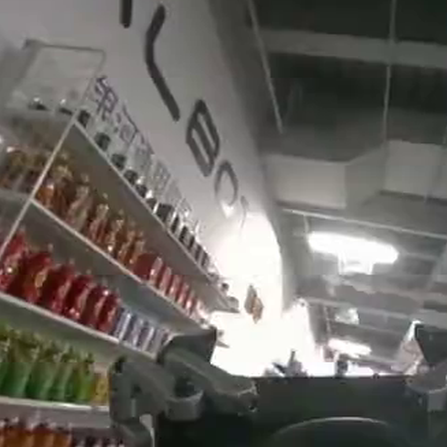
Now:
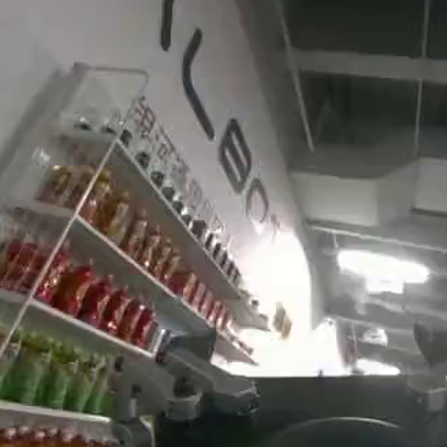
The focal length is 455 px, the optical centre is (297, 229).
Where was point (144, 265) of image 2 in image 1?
[107, 250]
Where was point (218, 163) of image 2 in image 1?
[184, 144]
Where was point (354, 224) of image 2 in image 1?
[325, 207]
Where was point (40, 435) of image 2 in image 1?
[0, 424]
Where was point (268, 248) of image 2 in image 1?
[238, 230]
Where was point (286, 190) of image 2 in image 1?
[256, 172]
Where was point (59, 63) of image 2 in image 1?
[9, 39]
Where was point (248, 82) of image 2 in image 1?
[214, 62]
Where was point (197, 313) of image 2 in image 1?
[164, 297]
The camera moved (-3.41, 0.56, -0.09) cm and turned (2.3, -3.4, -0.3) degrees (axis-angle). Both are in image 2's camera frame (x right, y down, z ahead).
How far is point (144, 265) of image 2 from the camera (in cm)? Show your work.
In image 1: (107, 250)
Lens distortion: small
Corrected for the turn = (107, 250) rotated by (-2.3, 3.4, 0.3) degrees = (137, 267)
Shift in x = 137 - 144 = -7 px, too small to triangulate
Estimated depth: about 211.0 cm
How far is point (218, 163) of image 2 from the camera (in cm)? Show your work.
In image 1: (184, 144)
Lens distortion: small
Corrected for the turn = (184, 144) rotated by (-2.3, 3.4, 0.3) degrees = (213, 163)
Shift in x = 213 - 218 = -5 px, too small to triangulate
Estimated depth: about 341.1 cm
